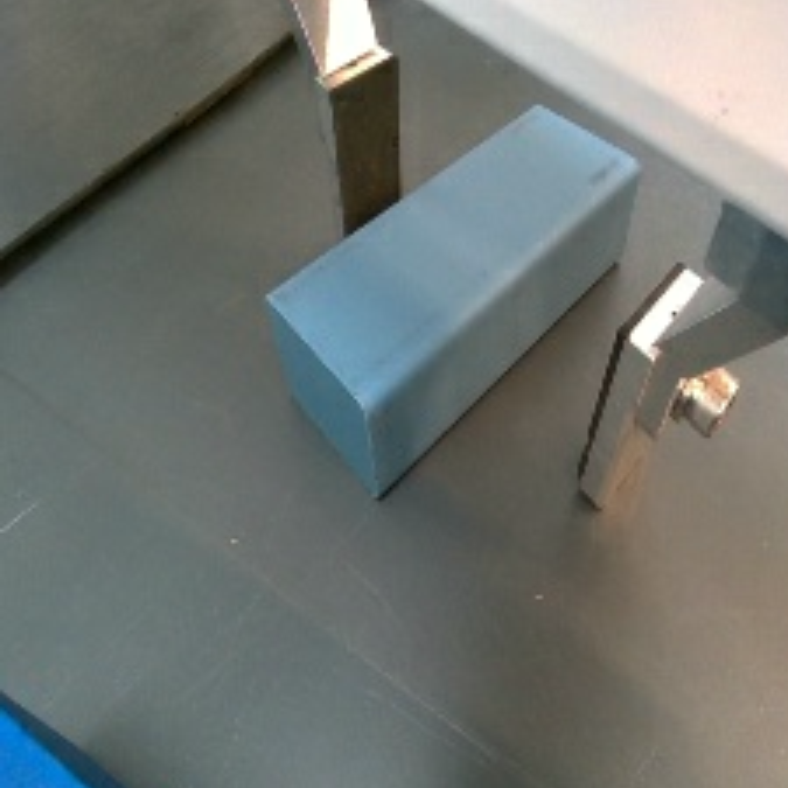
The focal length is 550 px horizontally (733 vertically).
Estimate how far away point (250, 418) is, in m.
0.15
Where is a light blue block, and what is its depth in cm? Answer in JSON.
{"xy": [386, 341], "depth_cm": 12.1}
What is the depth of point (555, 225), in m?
0.14
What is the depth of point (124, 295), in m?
0.17
